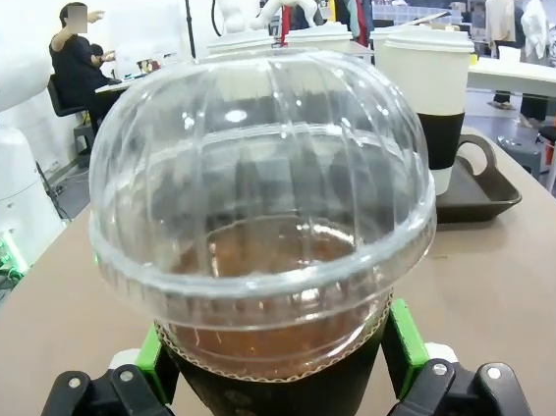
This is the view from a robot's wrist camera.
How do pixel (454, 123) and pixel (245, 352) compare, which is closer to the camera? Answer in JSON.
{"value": "pixel (245, 352)"}

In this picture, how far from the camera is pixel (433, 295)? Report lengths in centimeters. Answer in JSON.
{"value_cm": 24.3}

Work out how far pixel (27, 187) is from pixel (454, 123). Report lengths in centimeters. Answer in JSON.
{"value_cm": 63.2}

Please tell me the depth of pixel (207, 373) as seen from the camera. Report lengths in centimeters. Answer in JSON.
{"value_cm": 8.4}

